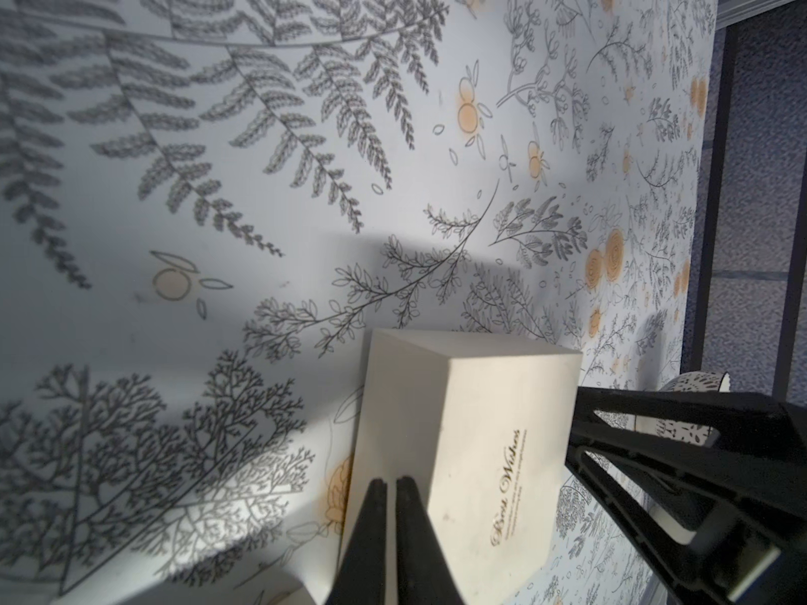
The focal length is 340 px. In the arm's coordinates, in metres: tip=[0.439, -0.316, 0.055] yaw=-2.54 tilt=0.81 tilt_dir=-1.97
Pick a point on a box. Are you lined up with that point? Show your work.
Box: pixel (468, 400)
Where the gripper would land if lowered vertically: (331, 453)
Error right in the image ≈ 0.019 m
Error up in the image ≈ 0.023 m
Image right, in the arm's axes = (cos(yaw), sin(yaw)) = (cos(-2.54), sin(-2.54)) = (-0.824, -0.566)
Image up, in the arm's axes = (-sin(yaw), cos(yaw)) = (0.566, -0.824)
Move = error right * image right + error up * image up = 0.019 * (-0.824, -0.566) + 0.023 * (0.566, -0.824) = (-0.003, -0.030) m
Target = tip + move = (0.439, -0.316) + (-0.003, -0.030) = (0.436, -0.346) m
Distance to move = sqrt((-0.003)^2 + (-0.030)^2) = 0.030 m
Lined up (within 0.02 m)? 0.030 >= 0.02, so no
